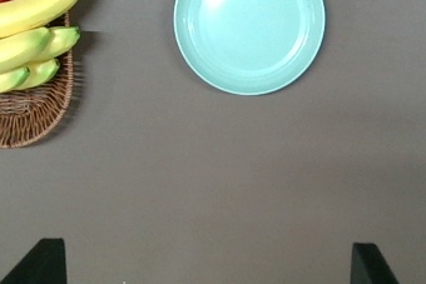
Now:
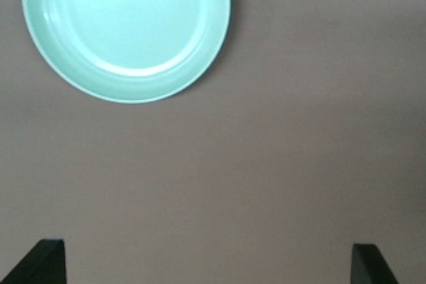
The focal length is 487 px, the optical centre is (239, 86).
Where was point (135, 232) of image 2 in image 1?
[235, 203]
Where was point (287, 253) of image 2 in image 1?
[355, 221]
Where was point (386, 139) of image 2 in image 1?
out of view
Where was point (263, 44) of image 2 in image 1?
[343, 55]
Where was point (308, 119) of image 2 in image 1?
[375, 112]
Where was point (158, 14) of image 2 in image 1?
[268, 31]
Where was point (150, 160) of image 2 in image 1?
[253, 143]
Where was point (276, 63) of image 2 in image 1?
[352, 69]
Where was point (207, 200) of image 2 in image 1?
[294, 177]
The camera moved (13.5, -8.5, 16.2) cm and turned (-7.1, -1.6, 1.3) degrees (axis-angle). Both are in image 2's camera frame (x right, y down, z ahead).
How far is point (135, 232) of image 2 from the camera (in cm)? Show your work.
Match in image 1: (235, 203)
Lens distortion: small
Corrected for the turn = (235, 203) rotated by (7.1, 1.6, -1.3) degrees = (250, 141)
Parallax in x = 250 - 135 = 115 px
Pixels from centre = 250 - 239 = 11 px
Depth = (focal length × move right - pixels from centre × move ahead) / parallax = (487 × 13.5 - 11 × 16.2) / 115 = (6574.5 - 178.2) / 115 = 6396.3 / 115 = 55.6 cm
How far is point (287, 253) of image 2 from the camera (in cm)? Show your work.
Match in image 1: (355, 221)
Lens distortion: small
Corrected for the turn = (355, 221) rotated by (7.1, 1.6, -1.3) degrees = (369, 156)
Parallax in y = 156 - 253 = -97 px
Pixels from centre = 156 - 86 = 70 px
Depth = (focal length × move down - pixels from centre × move ahead) / parallax = (487 × (-8.5) - 70 × 16.2) / (-97) = (-4139.5 - 1134) / (-97) = -5273.5 / (-97) = 54.4 cm
